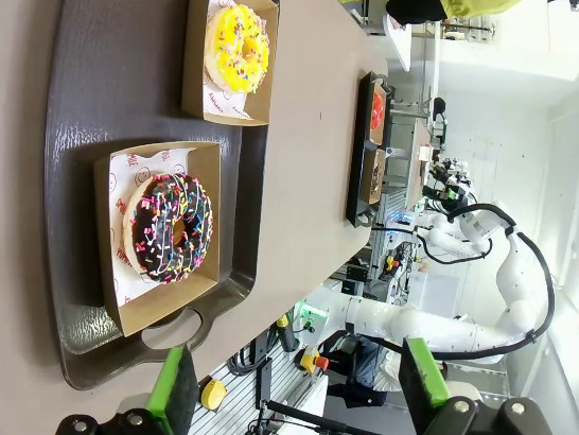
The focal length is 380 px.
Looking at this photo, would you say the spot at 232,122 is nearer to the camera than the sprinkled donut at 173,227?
Nope

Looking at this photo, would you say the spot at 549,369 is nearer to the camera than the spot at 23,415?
Nope

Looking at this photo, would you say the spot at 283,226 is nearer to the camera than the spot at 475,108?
Yep

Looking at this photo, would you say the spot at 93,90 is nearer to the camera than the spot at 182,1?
Yep

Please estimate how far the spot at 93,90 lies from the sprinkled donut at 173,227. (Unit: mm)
127 mm

